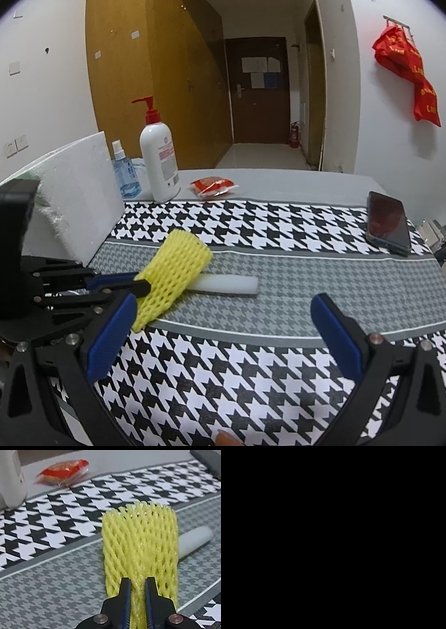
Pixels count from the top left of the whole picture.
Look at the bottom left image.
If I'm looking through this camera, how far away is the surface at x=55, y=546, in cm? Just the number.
19.1

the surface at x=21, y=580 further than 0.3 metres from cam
no

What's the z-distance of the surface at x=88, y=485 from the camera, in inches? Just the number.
10.6

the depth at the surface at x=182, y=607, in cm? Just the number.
13.6

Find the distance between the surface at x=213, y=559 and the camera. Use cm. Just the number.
16.7

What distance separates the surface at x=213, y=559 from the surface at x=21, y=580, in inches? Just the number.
7.5

